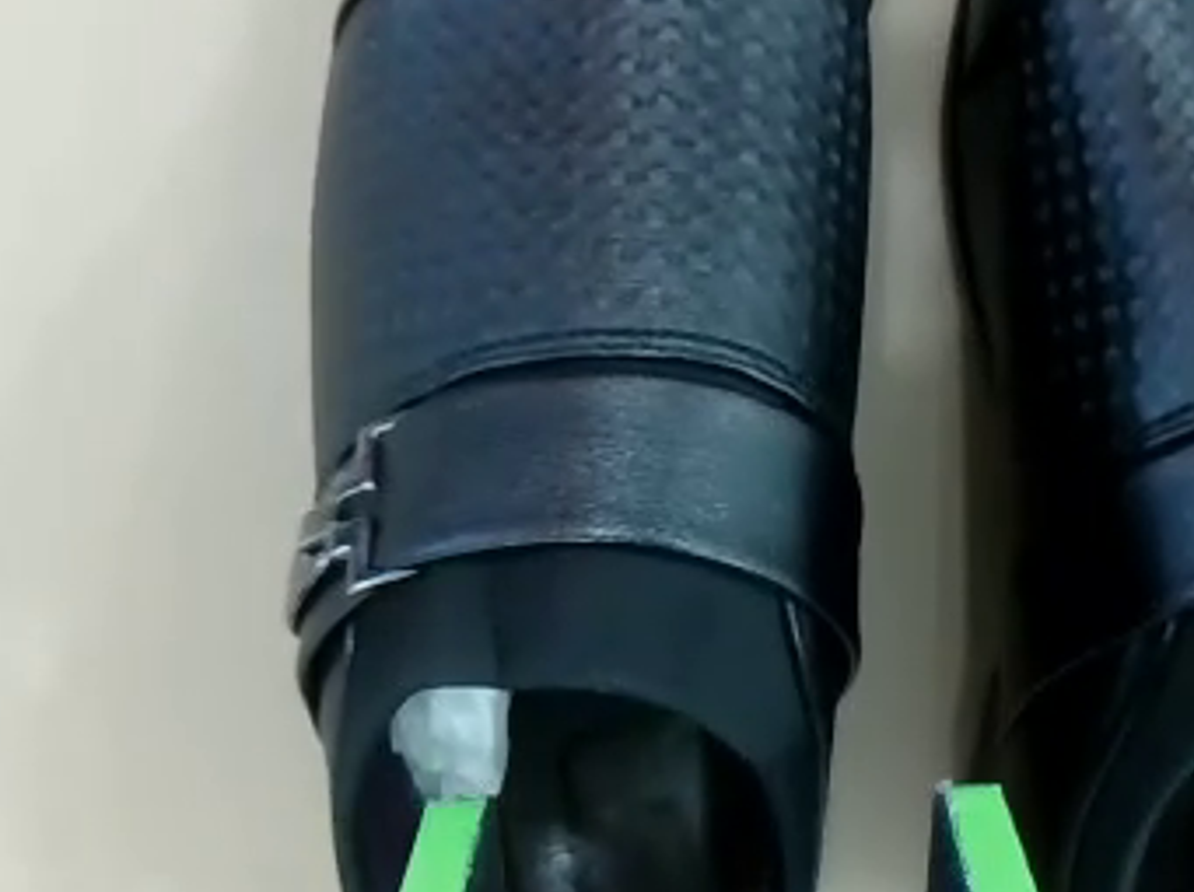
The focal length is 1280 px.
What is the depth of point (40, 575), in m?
0.234
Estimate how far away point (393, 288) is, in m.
0.168
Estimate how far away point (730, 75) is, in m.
0.166
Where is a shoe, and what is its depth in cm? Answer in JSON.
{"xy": [572, 603], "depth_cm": 13.8}
